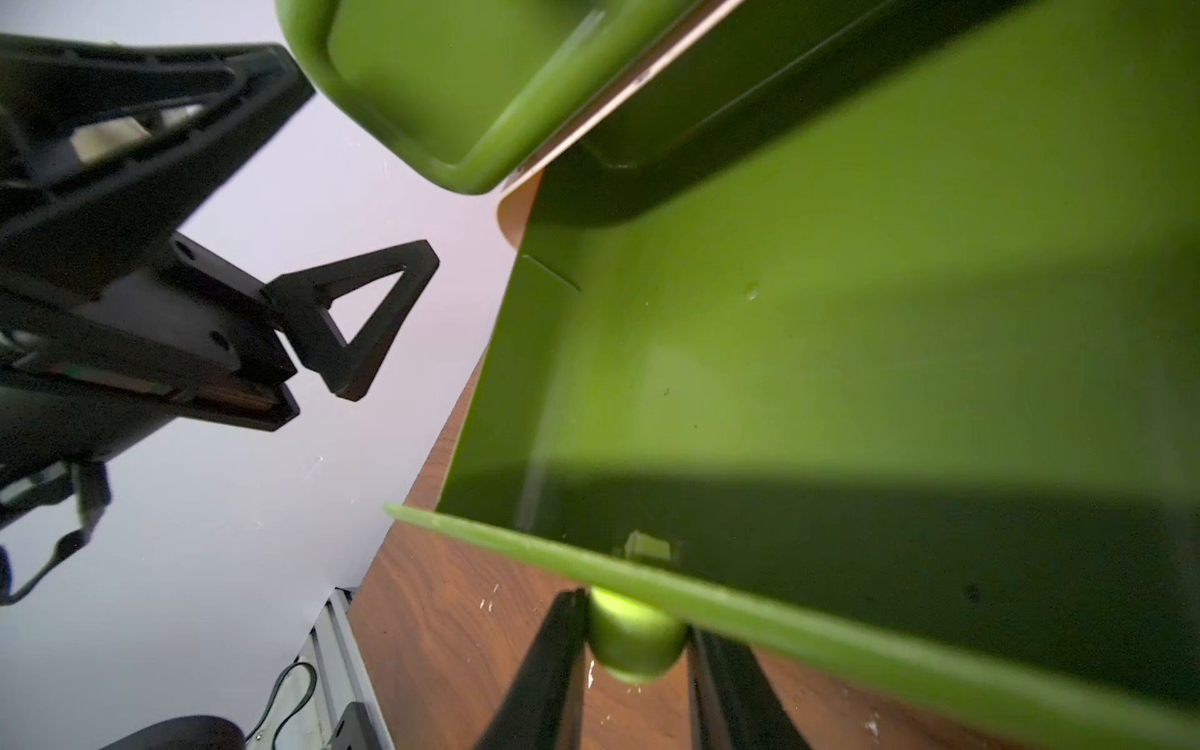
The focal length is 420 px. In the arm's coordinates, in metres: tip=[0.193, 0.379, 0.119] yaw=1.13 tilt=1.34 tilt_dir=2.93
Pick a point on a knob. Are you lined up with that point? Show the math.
Knob: pixel (632, 648)
Spot straight below the gripper: (807, 688)
Offset right in the picture ≈ 0.010 m, ignoring height (the point only appears left of the landing spot because of the viewpoint)
Offset up in the picture ≈ -0.009 m, ignoring height (the point only appears above the landing spot because of the viewpoint)
Picture right, in the arm's axes = (cos(yaw), sin(yaw)) = (cos(1.13), sin(1.13)) = (0.427, 0.904)
Picture up, in the arm's axes = (-sin(yaw), cos(yaw)) = (-0.904, 0.427)
Move = offset right × picture right + offset up × picture up = 0.010 × (0.427, 0.904) + (-0.009) × (-0.904, 0.427) = (0.012, 0.005) m
New position = tip + move = (0.193, 0.379) + (0.012, 0.005) = (0.205, 0.384) m
Distance to move = √(0.012² + 0.005²) = 0.013 m
Lined up (within 0.02 m)? 0.013 < 0.02, so yes
